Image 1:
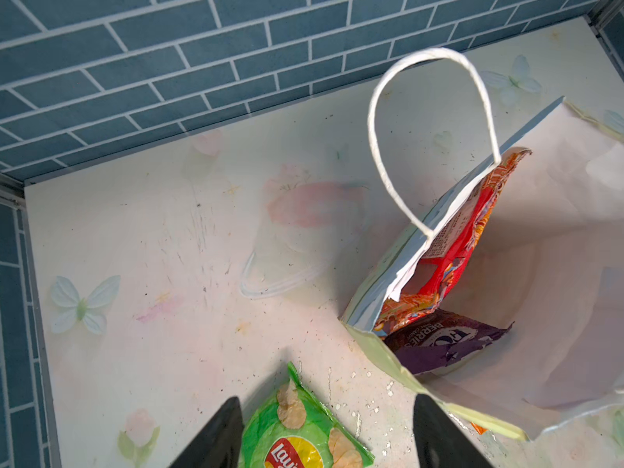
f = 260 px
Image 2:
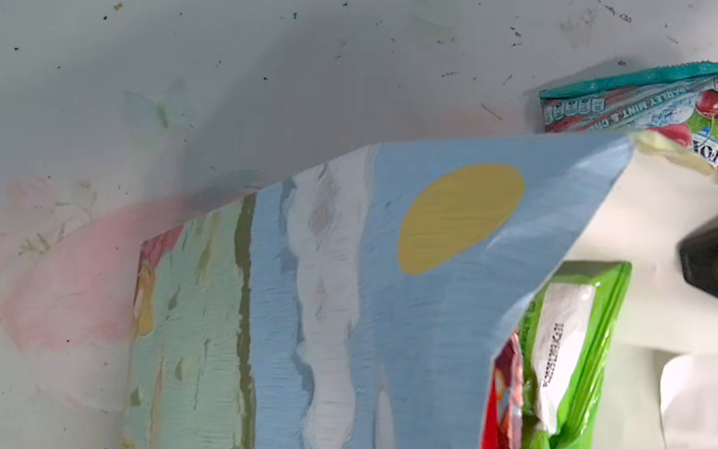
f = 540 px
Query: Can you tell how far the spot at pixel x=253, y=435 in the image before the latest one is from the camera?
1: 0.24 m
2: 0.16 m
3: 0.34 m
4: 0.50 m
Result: 3: 0.34 m
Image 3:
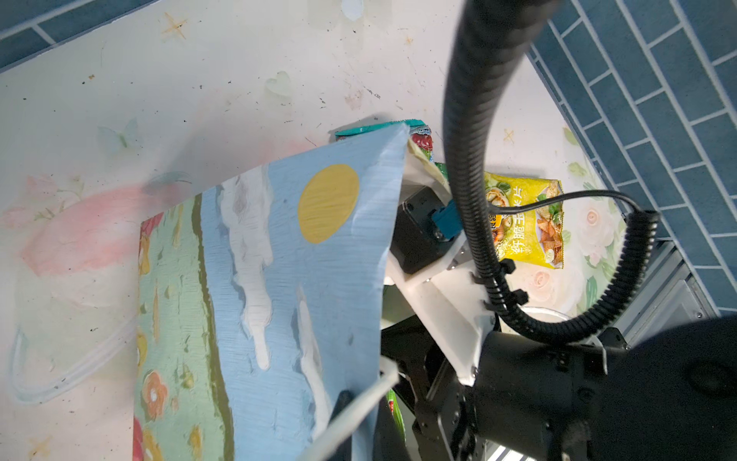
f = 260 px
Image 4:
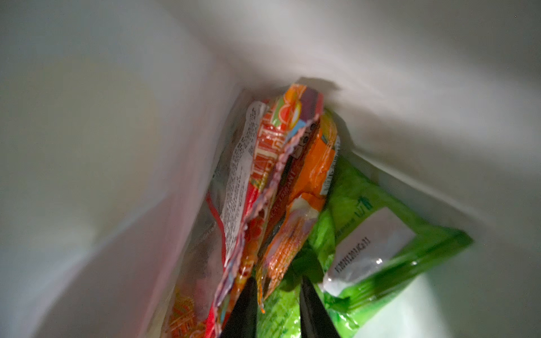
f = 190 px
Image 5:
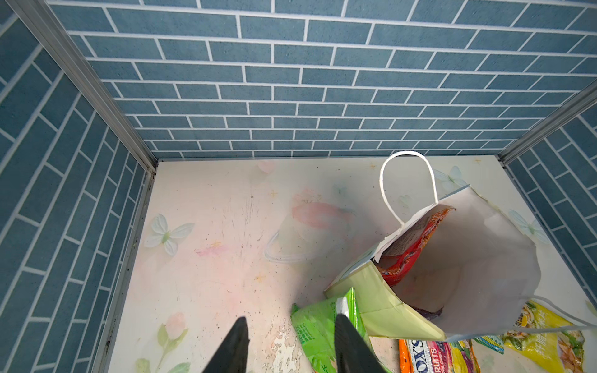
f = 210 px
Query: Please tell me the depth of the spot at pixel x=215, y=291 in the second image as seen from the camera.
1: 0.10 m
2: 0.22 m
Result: 2: 0.22 m
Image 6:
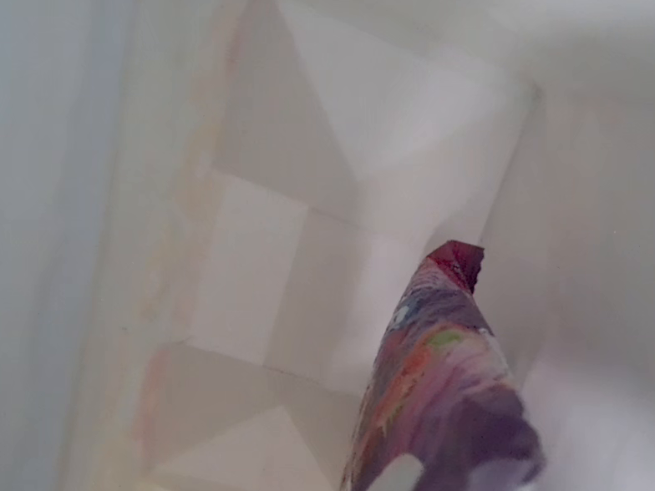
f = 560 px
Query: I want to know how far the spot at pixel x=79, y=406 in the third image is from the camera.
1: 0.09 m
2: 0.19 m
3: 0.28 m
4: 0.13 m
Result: 3: 0.28 m
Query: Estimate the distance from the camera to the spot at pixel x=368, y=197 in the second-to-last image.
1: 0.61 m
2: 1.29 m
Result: 1: 0.61 m
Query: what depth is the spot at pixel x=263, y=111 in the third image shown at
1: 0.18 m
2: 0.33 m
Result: 2: 0.33 m
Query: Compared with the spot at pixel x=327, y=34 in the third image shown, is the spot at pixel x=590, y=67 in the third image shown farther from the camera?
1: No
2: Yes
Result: 2: Yes
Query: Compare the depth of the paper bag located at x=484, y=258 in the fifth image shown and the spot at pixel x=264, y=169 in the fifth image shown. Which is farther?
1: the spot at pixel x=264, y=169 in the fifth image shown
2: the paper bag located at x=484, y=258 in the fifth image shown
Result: 1: the spot at pixel x=264, y=169 in the fifth image shown
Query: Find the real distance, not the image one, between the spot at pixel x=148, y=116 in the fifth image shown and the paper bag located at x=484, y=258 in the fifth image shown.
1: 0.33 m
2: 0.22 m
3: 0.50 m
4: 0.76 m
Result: 4: 0.76 m
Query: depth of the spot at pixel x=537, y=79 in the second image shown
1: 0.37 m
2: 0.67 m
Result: 1: 0.37 m
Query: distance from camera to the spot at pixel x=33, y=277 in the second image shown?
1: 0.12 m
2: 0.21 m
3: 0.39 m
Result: 3: 0.39 m
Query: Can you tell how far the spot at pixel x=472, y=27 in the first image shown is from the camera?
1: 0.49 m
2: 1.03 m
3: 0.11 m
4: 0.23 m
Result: 1: 0.49 m
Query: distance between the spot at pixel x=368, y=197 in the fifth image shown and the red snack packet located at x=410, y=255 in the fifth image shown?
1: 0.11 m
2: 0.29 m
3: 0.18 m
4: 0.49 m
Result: 2: 0.29 m
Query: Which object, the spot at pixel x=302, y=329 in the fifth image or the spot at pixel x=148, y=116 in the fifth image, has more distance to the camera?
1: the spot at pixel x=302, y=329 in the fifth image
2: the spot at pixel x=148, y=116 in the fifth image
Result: 2: the spot at pixel x=148, y=116 in the fifth image
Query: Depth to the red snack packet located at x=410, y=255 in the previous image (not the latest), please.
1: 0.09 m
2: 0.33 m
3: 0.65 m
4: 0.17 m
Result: 2: 0.33 m
